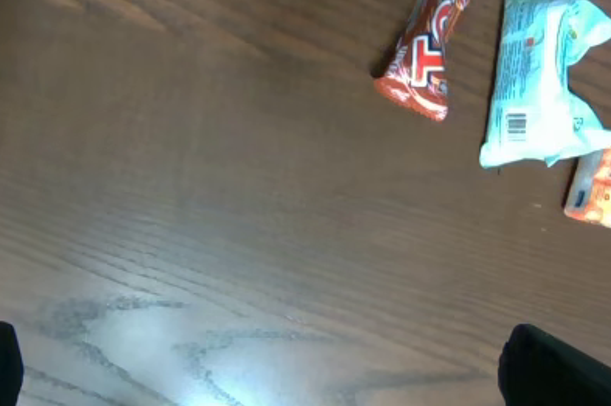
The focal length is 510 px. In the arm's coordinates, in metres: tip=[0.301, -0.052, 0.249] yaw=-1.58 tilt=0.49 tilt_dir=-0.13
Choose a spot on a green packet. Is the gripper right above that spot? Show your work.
Green packet: pixel (543, 126)
Spot straight below the gripper: (235, 231)
Offset right in the image ≈ 0.198 m
Offset up in the image ≈ 0.073 m
Image right, in the arm's axes = (cos(yaw), sin(yaw)) = (cos(-1.58), sin(-1.58)) = (-0.009, -1.000)
Image up, in the arm's axes = (-sin(yaw), cos(yaw)) = (1.000, -0.009)
Move = offset right × image right + offset up × image up = 0.198 × (-0.009, -1.000) + 0.073 × (1.000, -0.009) = (0.071, -0.199) m
New position = tip + move = (0.301, -0.052) + (0.071, -0.199) = (0.372, -0.251) m
Distance to move = √(0.071² + (-0.199)²) = 0.211 m
Lined up (within 0.02 m)? 0.211 ≥ 0.02, so no
